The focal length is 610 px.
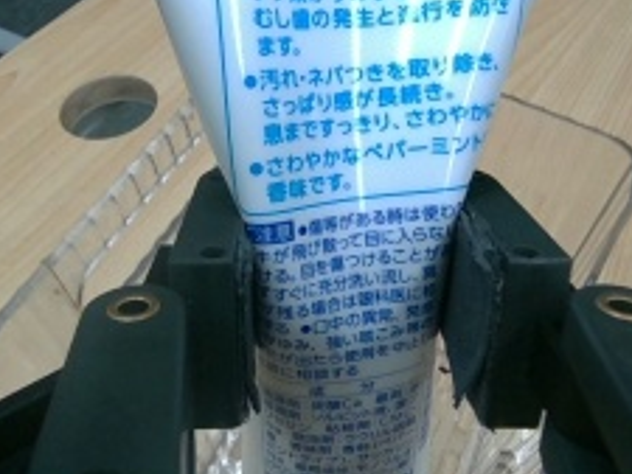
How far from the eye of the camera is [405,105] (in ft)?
0.272

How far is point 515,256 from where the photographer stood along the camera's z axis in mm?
80

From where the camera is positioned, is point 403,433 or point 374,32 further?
point 403,433

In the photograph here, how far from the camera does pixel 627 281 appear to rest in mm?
234

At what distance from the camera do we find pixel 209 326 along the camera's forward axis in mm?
80

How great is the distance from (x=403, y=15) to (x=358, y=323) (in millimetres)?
45

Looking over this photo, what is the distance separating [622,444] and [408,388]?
1.67 inches

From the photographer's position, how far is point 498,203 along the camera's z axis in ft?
0.308

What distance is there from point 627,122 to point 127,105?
24.4cm

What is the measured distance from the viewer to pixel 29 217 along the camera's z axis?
0.260 m

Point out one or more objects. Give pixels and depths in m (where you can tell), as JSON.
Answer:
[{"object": "white toothpaste tube", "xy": [355, 65], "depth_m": 0.080}, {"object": "clear plastic bin", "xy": [571, 172]}]

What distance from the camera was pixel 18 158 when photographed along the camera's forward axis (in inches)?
11.12

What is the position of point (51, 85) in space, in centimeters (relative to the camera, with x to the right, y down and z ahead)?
(-14.1, -8.1, 31.7)

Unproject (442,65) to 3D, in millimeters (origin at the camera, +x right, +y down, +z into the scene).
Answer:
(17, -23, 82)

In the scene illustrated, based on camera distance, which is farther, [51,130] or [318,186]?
[51,130]

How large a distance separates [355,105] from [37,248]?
8.18 inches

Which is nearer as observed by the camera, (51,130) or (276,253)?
(276,253)

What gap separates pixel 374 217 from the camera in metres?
0.088
